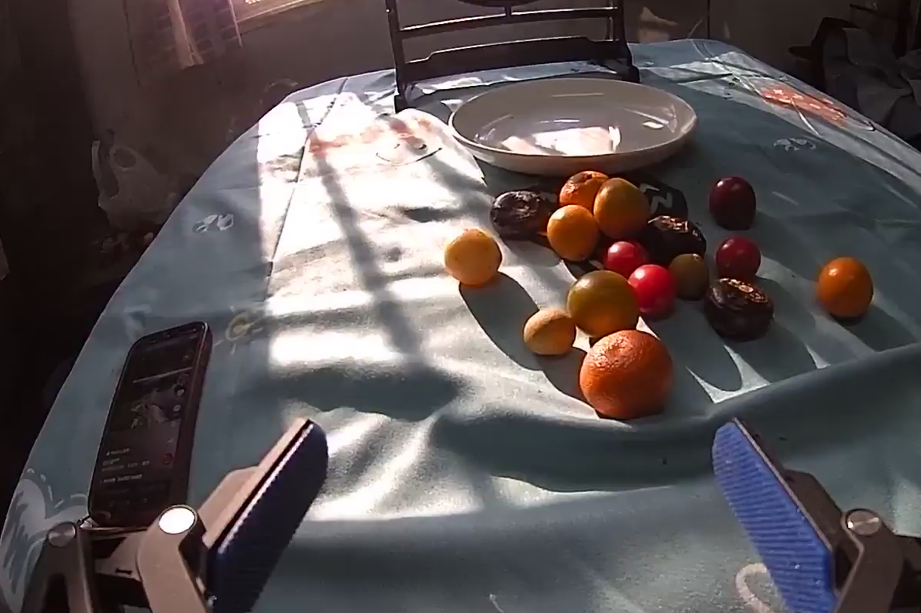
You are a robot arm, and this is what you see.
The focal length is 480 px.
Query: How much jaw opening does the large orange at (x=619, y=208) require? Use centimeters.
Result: 3.8
